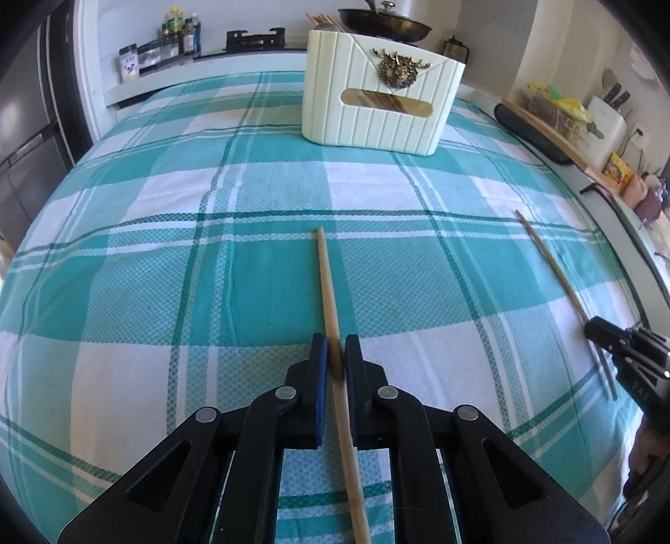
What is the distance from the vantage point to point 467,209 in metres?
0.213

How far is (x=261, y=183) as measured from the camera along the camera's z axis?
0.638ft

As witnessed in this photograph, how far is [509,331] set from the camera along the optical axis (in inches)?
5.50

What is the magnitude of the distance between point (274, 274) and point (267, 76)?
0.523m

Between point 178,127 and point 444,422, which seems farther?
point 178,127

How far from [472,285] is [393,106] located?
185 mm

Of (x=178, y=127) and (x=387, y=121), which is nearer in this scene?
(x=387, y=121)

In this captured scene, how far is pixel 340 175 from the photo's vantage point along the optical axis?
0.213m

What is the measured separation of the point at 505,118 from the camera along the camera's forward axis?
42.2 cm

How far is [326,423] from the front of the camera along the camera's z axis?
104 millimetres

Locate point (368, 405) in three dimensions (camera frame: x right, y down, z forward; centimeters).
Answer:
(1.1, 4.0, 7.3)

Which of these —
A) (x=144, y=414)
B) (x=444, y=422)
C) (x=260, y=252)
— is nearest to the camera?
(x=444, y=422)

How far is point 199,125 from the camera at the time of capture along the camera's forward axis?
261 millimetres

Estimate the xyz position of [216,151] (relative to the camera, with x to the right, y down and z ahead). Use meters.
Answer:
(-0.117, -0.128, 0.221)

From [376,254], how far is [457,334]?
7.2 centimetres

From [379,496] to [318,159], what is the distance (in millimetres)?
256

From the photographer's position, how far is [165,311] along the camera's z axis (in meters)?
0.122
